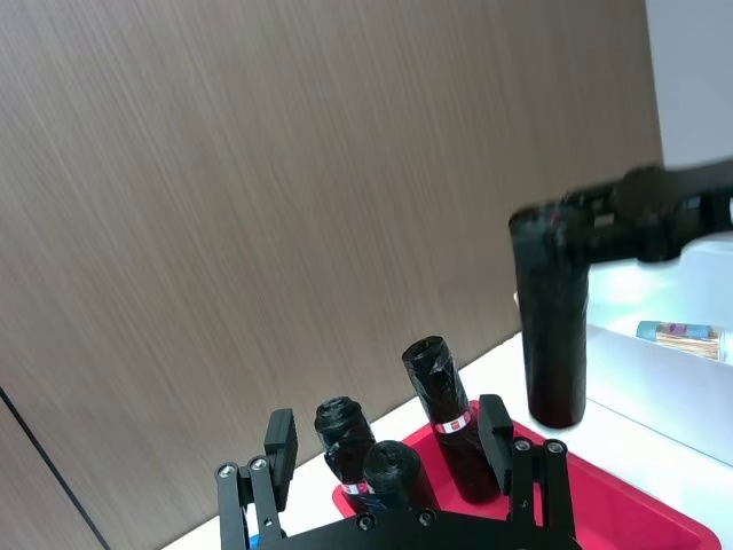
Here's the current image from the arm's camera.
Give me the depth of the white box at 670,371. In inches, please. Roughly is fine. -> Roughly 15 inches.
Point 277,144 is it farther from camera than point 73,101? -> Yes.
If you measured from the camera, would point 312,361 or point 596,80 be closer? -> Point 312,361.
